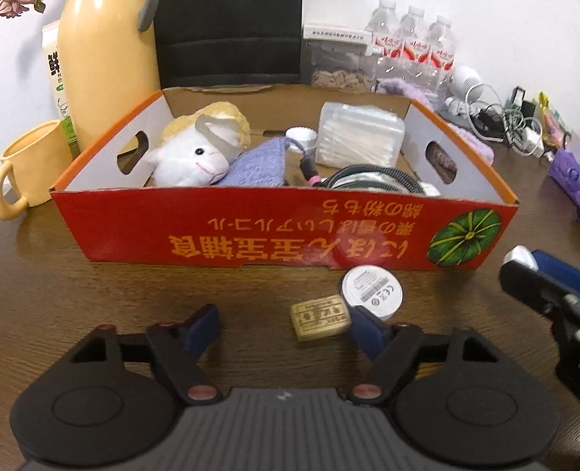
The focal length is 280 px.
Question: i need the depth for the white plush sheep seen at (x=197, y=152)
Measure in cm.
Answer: 19.2 centimeters

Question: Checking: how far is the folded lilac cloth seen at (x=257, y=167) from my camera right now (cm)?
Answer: 18.3 centimeters

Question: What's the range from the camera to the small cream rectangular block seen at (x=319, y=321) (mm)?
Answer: 152 millimeters

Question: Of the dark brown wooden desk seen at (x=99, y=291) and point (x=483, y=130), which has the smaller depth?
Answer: the dark brown wooden desk seen at (x=99, y=291)

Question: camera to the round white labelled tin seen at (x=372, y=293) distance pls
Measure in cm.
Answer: 17.0 centimeters

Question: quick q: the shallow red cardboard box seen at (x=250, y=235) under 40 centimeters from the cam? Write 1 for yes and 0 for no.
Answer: 1

